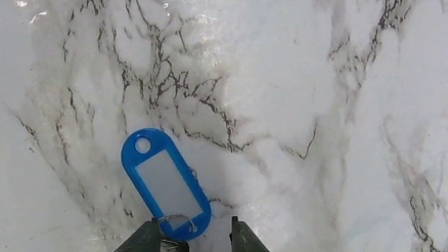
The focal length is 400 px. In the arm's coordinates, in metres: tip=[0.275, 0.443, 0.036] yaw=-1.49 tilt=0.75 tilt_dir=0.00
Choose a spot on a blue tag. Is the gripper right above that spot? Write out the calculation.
Blue tag: pixel (164, 179)
Spot straight below the gripper: (193, 219)
Error right in the image ≈ -0.012 m
Error up in the image ≈ 0.017 m
Image right, in the arm's axes = (cos(yaw), sin(yaw)) = (cos(-1.49), sin(-1.49)) = (0.081, -0.997)
Image up, in the arm's axes = (-sin(yaw), cos(yaw)) = (0.997, 0.081)
Move = error right × image right + error up × image up = -0.012 × (0.081, -0.997) + 0.017 × (0.997, 0.081) = (0.016, 0.013) m
New position = tip + move = (0.275, 0.443) + (0.016, 0.013) = (0.291, 0.456) m
Distance to move = √(0.016² + 0.013²) = 0.021 m
Lined up (within 0.02 m)? 0.021 ≥ 0.02, so no
